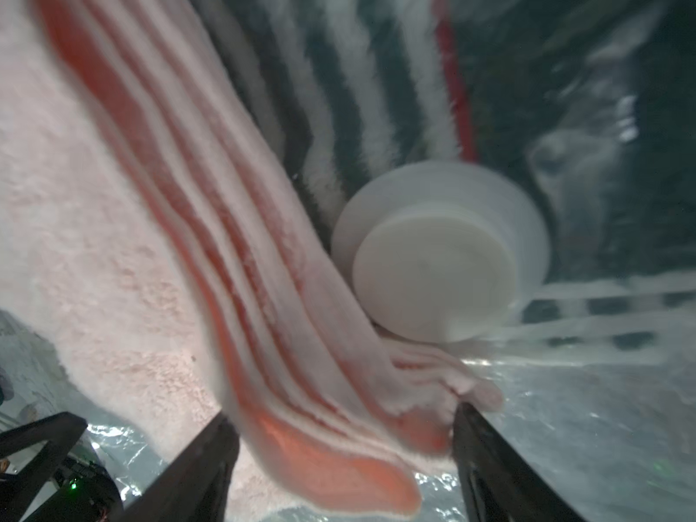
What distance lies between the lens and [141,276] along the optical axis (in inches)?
3.27

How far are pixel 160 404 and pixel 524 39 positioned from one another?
0.179 m

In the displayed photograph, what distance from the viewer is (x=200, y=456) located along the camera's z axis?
0.074 m

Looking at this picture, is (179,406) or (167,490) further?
(179,406)

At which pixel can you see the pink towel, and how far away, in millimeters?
(124, 235), 75 millimeters

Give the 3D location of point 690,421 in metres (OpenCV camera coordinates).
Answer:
(0.129, 0.056, 0.110)

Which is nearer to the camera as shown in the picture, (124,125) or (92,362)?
(124,125)

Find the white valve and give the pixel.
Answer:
(436, 275)

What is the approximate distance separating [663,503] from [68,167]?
237 mm

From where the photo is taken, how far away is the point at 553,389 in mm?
123

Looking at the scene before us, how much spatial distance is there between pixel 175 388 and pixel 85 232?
0.258 ft

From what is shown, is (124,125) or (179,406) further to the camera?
(179,406)

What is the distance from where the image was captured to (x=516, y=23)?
0.067 metres

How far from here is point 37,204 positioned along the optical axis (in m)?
0.074

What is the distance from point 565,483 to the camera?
0.453ft

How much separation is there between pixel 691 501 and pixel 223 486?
183 millimetres

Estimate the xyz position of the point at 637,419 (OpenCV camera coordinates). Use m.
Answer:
(0.116, 0.059, 0.117)

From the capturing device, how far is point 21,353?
1.077 ft

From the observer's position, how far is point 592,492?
0.135 metres
